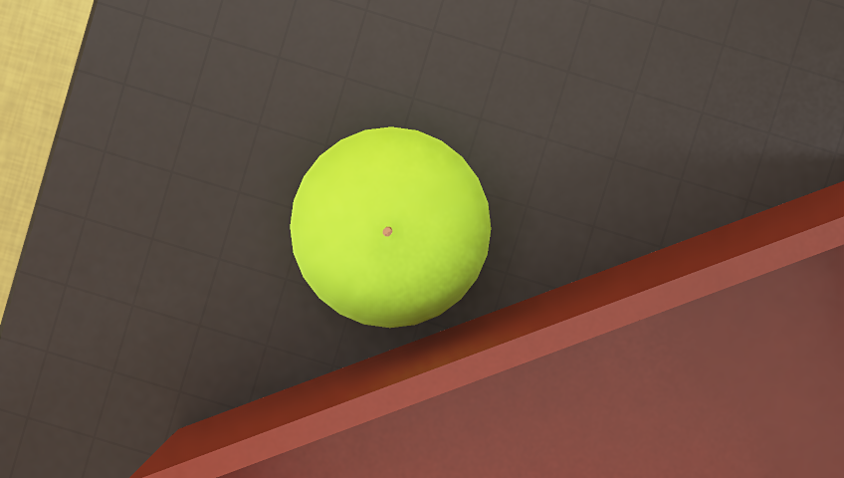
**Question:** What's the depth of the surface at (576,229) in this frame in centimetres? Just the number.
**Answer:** 39.5

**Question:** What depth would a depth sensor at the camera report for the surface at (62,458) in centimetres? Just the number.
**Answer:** 39.9

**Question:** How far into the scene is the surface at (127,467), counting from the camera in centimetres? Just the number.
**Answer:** 39.9

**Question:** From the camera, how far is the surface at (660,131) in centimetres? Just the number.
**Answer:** 39.4

